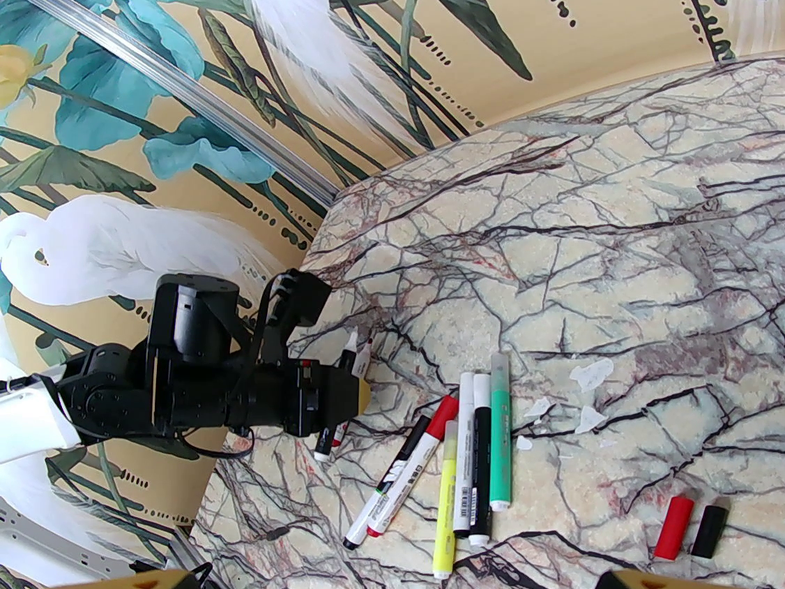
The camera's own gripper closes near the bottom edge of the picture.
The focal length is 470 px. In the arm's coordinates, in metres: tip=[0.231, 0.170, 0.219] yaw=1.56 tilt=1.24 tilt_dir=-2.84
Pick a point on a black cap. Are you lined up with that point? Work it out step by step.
Black cap: pixel (710, 531)
Spot straight below the gripper: (650, 584)
Offset right in the picture ≈ 0.044 m
Offset up in the picture ≈ 0.020 m
Picture right, in the arm's axes = (cos(yaw), sin(yaw)) = (cos(1.56), sin(1.56)) = (0.011, 1.000)
Picture up, in the arm's axes = (-sin(yaw), cos(yaw)) = (-1.000, 0.011)
Move = offset right × picture right + offset up × picture up = 0.044 × (0.011, 1.000) + 0.020 × (-1.000, 0.011) = (-0.020, 0.044) m
Target = tip + move = (0.231, 0.170) + (-0.020, 0.044) = (0.211, 0.214) m
Length of the move = √((-0.020)² + 0.044²) = 0.048 m
Lined up (within 0.02 m)? 0.048 ≥ 0.02, so no
